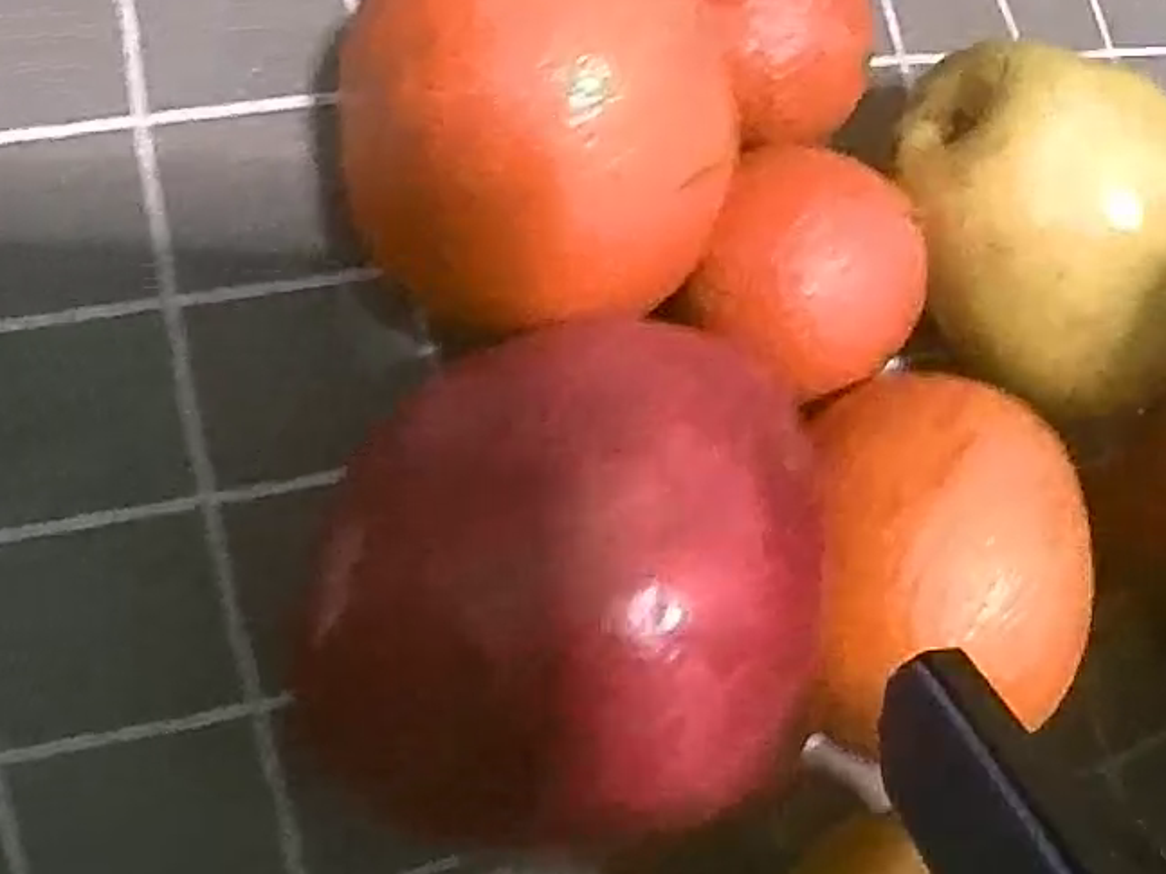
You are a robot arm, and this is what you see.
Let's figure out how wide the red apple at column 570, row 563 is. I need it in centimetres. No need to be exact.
6
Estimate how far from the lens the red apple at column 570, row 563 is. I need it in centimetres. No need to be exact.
11
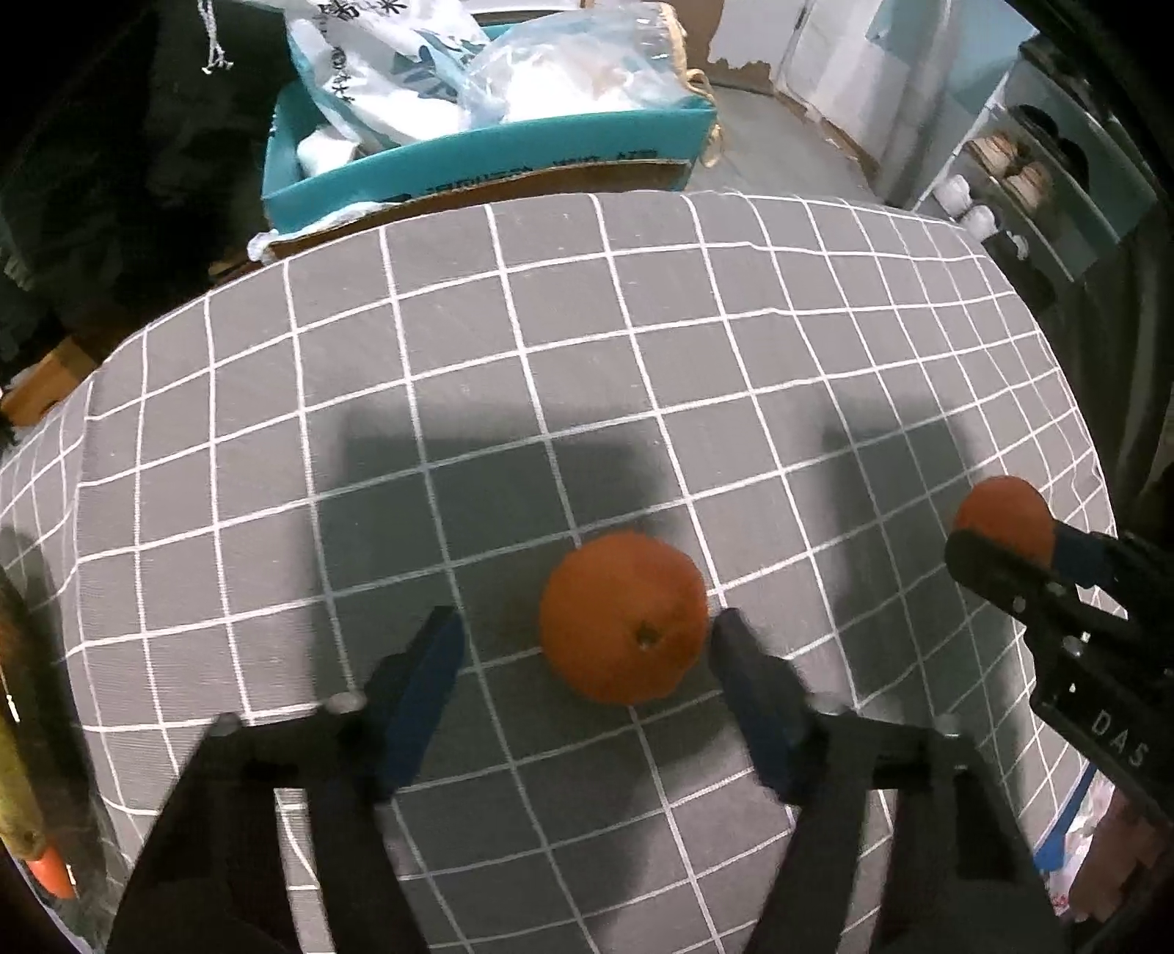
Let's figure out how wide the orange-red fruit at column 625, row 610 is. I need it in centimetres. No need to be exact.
4
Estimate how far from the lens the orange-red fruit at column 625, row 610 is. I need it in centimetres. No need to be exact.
10
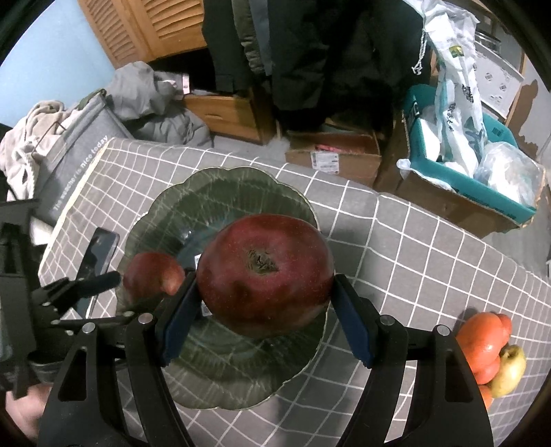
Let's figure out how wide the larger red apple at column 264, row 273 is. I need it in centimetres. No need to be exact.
6
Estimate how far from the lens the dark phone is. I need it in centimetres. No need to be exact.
28
